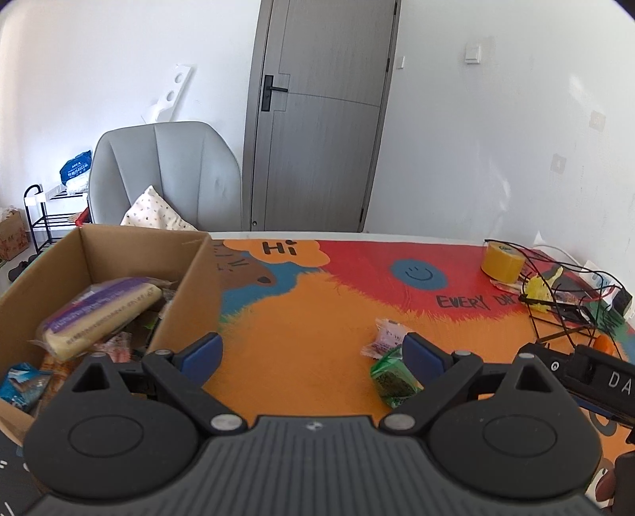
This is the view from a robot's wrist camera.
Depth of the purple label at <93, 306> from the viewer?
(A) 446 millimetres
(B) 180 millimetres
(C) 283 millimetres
B
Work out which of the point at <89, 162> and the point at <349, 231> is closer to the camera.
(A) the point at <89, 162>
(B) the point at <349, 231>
A
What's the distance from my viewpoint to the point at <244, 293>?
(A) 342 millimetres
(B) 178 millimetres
A
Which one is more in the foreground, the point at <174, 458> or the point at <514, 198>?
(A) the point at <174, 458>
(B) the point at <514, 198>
A
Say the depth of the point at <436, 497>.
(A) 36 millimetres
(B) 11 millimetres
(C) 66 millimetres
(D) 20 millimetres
A
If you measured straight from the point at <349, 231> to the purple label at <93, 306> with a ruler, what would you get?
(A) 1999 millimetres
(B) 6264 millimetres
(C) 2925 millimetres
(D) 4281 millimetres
A
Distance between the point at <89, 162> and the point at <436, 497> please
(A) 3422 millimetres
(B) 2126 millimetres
B
